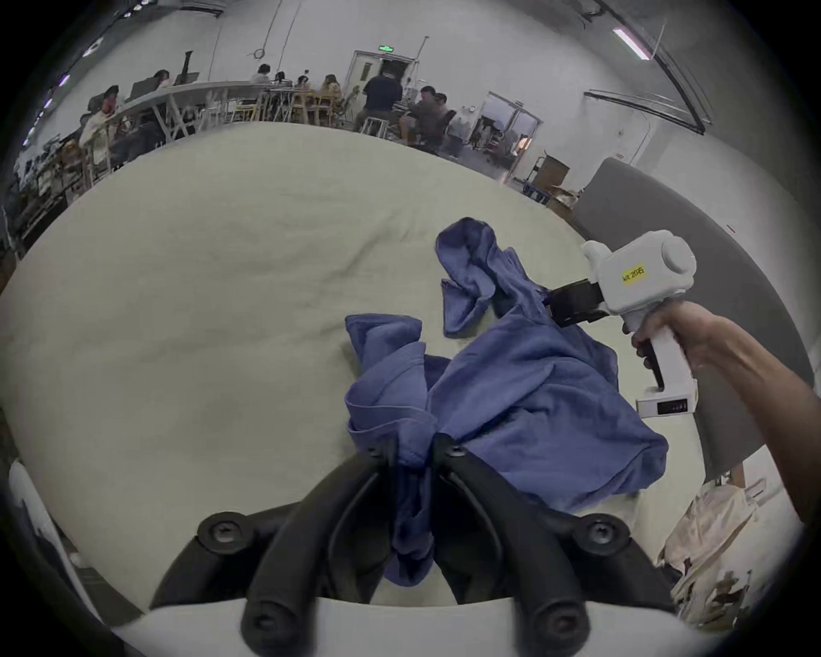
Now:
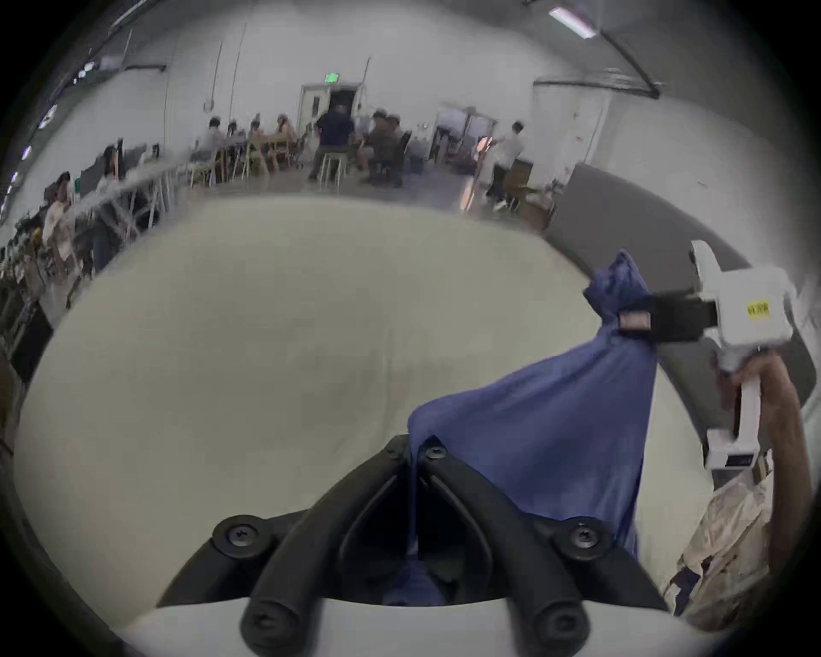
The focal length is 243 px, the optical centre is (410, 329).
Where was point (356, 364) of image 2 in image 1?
[384, 212]
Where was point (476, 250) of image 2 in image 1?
[500, 198]
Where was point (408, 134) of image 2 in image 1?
[453, 112]
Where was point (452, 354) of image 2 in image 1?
hidden
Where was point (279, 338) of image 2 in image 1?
[319, 187]
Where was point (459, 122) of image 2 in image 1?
[505, 115]
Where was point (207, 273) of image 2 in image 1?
[257, 153]
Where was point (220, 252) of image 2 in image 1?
[271, 146]
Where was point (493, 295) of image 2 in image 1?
[510, 222]
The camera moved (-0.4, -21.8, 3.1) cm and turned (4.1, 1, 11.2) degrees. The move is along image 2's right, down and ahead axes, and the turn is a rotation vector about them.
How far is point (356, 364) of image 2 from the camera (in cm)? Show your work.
Match in image 1: (384, 212)
Lens distortion: too large to triangulate
Estimated depth: about 37.4 cm
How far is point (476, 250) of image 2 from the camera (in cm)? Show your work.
Match in image 1: (500, 198)
Lens distortion: too large to triangulate
Estimated depth: about 82.2 cm
